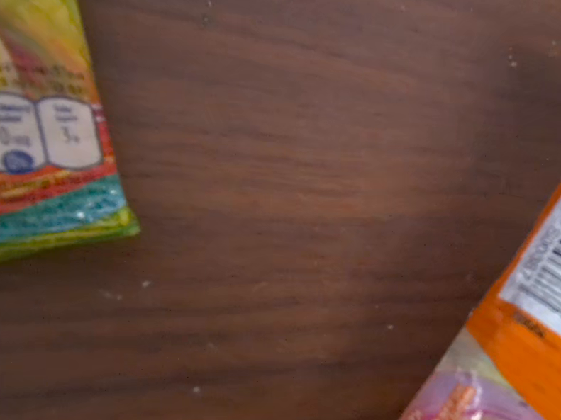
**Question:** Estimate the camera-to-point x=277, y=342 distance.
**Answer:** Approximately 10.4 cm

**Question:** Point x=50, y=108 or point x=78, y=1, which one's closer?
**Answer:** Point x=50, y=108

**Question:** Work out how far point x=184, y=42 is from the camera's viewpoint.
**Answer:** Approximately 11.9 cm

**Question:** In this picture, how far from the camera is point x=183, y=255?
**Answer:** Approximately 10.7 cm

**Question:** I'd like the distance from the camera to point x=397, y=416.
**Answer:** Approximately 10.3 cm

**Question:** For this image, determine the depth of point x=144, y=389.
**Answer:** Approximately 10.0 cm

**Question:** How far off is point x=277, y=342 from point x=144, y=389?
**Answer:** Approximately 2.8 cm

